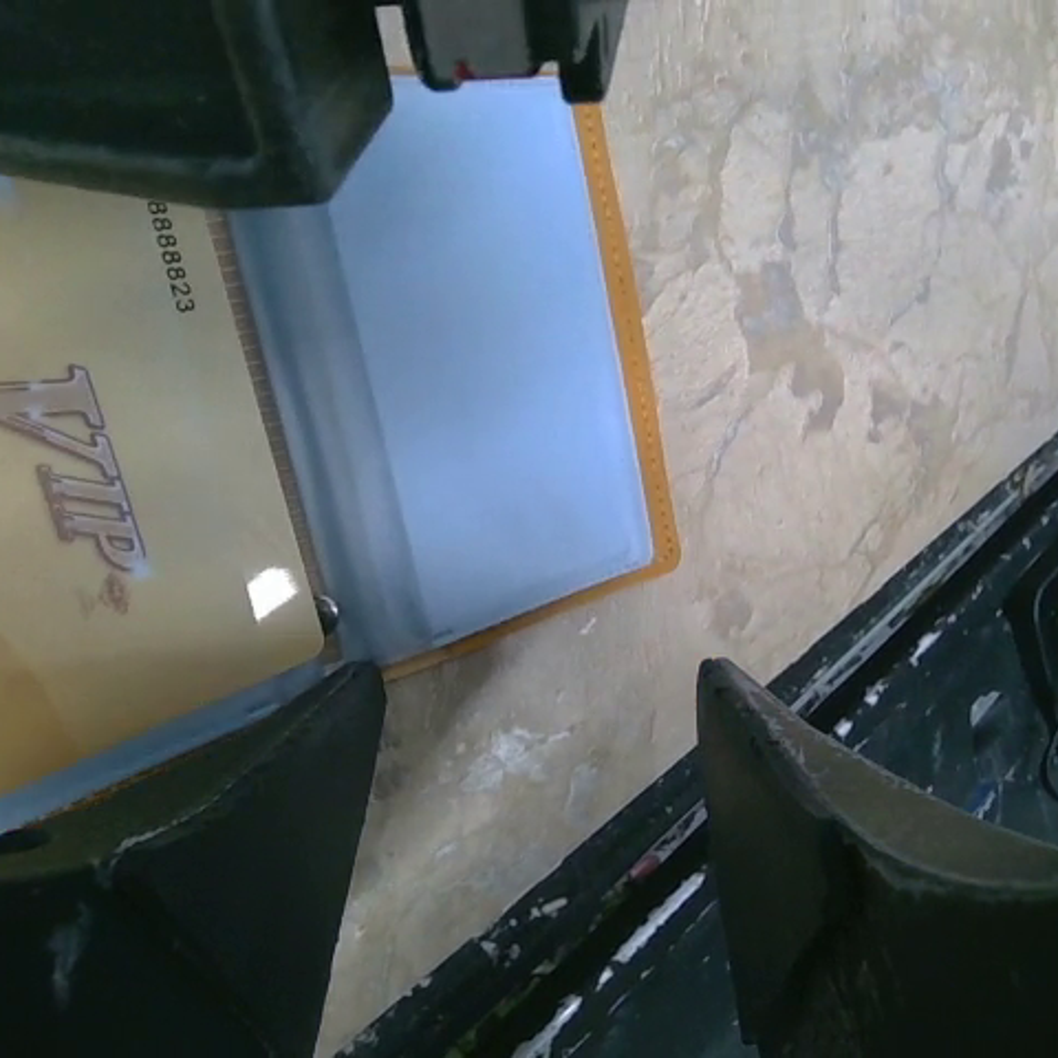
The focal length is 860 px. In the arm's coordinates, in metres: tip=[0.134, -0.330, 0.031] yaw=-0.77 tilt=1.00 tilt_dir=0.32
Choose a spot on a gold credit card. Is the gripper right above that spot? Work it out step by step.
Gold credit card: at (82, 560)
Spot straight below the gripper: (470, 665)
Error right in the image ≈ -0.067 m
Error up in the image ≈ 0.022 m
Image right, in the arm's axes = (cos(yaw), sin(yaw)) = (cos(-0.77), sin(-0.77)) = (0.718, -0.696)
Image up, in the arm's axes = (-sin(yaw), cos(yaw)) = (0.696, 0.718)
Move = error right * image right + error up * image up = -0.067 * (0.718, -0.696) + 0.022 * (0.696, 0.718) = (-0.033, 0.062) m
New position = tip + move = (0.134, -0.330) + (-0.033, 0.062) = (0.101, -0.268) m
Distance to move = sqrt((-0.033)^2 + 0.062^2) = 0.070 m
Lined up (within 0.02 m)? 0.070 >= 0.02, so no
